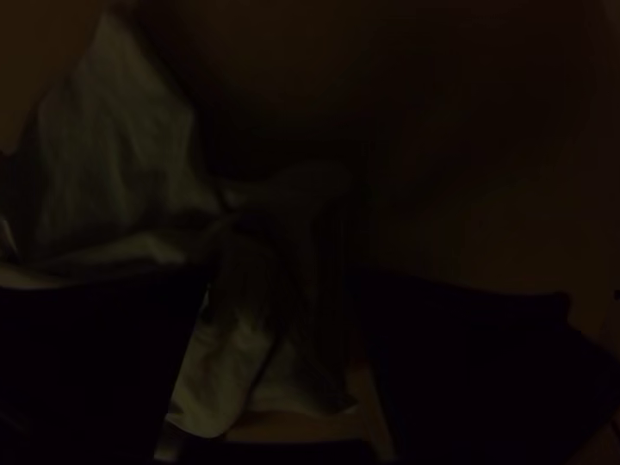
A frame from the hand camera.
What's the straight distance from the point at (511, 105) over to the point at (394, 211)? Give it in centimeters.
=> 8.8 cm.
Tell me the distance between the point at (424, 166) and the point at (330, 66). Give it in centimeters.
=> 6.2 cm.
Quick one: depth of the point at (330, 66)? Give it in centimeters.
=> 11.5 cm.
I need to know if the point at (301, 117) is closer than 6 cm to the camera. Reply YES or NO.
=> NO.
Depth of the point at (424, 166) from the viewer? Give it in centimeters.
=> 12.8 cm.
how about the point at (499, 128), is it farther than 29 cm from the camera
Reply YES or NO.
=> NO.
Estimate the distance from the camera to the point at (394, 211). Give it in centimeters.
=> 13.4 cm.
